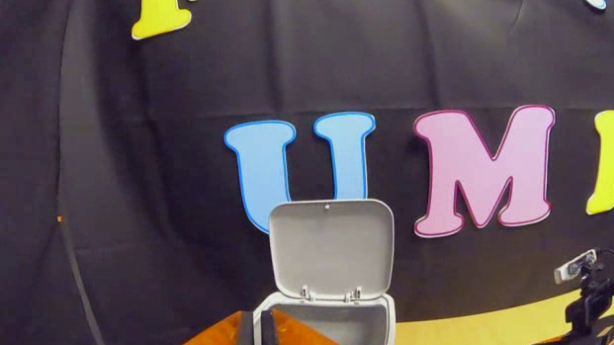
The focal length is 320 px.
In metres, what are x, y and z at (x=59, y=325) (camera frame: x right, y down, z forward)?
(-0.618, 0.487, 0.551)

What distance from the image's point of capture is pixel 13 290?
17.51 inches

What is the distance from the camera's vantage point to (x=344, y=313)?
1.708 feet

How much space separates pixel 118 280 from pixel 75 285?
129 mm

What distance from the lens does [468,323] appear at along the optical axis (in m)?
0.71

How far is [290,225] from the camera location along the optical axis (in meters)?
0.49

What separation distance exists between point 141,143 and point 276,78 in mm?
401

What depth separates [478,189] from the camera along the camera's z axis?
2.104ft

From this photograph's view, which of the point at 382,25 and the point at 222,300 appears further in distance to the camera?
the point at 222,300

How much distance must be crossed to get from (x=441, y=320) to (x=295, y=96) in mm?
789

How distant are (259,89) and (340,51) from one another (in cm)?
20.7

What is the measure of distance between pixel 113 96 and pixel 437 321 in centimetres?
114.0

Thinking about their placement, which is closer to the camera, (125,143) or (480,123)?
(480,123)

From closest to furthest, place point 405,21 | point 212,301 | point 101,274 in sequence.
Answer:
point 405,21 < point 101,274 < point 212,301

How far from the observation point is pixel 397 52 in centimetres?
62.7

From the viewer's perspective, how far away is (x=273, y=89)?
2.228 feet

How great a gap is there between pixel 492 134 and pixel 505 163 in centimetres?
8.0

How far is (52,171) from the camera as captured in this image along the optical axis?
2.018 feet

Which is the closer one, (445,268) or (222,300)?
(445,268)

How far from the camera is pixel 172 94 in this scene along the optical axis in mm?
716

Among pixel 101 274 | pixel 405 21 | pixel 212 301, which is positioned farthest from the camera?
pixel 212 301

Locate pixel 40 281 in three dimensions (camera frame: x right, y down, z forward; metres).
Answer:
(-0.635, 0.329, 0.530)

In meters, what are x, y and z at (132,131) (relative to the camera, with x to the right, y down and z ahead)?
(-0.453, -0.117, 0.731)
